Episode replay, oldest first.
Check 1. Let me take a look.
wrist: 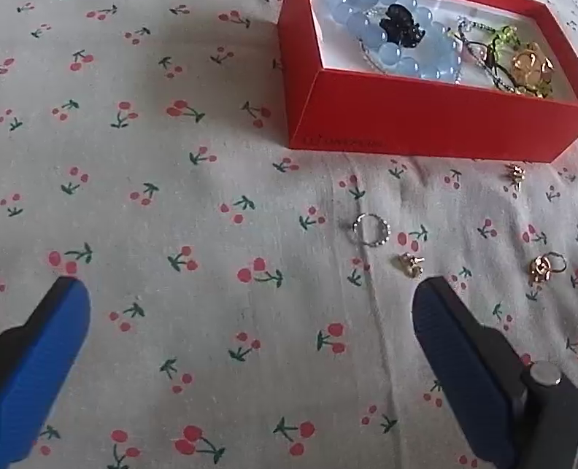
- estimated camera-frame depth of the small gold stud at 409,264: 20.4 centimetres
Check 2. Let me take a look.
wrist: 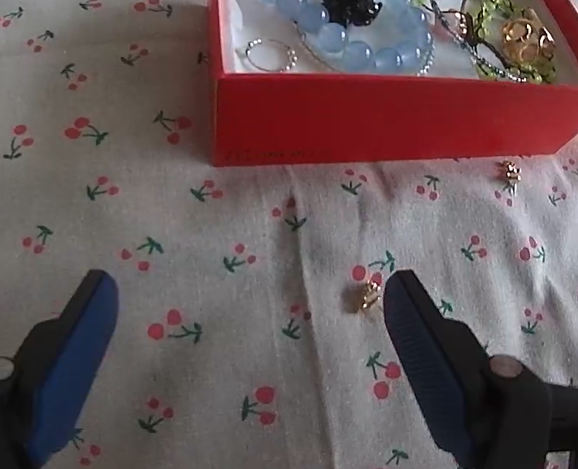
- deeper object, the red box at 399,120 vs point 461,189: point 461,189
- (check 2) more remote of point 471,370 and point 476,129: point 476,129
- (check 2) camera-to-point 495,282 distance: 17.6 centimetres
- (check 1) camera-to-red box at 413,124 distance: 20.3 centimetres
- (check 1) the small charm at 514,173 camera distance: 23.3 centimetres
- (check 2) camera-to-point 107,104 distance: 16.8 centimetres
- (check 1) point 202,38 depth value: 22.4 centimetres
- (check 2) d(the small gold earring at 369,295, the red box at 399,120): 6.5 centimetres
